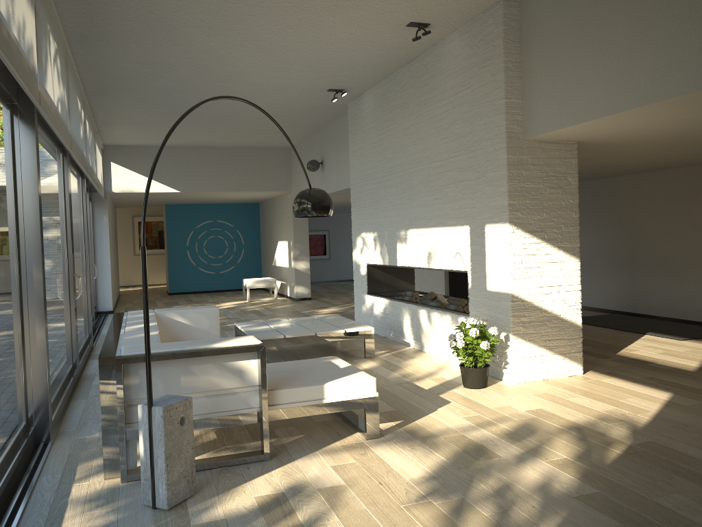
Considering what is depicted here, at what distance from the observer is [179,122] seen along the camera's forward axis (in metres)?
2.98

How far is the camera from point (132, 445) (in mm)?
3693

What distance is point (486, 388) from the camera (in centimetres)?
478

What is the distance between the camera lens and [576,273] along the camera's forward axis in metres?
5.06

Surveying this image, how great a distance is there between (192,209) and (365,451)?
12.3 meters

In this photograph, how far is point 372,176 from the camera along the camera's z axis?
755 cm

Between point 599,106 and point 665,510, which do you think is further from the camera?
point 599,106

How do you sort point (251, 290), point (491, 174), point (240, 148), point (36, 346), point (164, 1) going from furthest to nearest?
point (251, 290), point (240, 148), point (491, 174), point (164, 1), point (36, 346)

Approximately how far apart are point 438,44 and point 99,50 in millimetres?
3195

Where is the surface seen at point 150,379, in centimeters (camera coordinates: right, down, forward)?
(-91, 56, 277)

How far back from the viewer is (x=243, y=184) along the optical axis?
38.8 ft

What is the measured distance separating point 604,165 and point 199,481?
578 cm

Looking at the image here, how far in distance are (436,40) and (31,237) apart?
3.92 metres

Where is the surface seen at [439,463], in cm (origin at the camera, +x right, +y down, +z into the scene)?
(47, 110, 323)

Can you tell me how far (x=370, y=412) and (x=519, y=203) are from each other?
7.26 ft

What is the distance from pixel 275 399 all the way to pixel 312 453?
37 centimetres

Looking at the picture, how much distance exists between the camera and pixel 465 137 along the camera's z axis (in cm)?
539

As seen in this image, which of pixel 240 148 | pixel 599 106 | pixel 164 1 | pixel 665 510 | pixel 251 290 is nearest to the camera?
pixel 665 510

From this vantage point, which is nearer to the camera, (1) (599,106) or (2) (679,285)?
(1) (599,106)

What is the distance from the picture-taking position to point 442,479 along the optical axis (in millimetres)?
3010

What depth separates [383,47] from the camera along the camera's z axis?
588 centimetres

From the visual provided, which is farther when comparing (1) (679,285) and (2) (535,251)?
(1) (679,285)

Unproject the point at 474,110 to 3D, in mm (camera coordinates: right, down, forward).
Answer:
(1065, -1251, 5232)
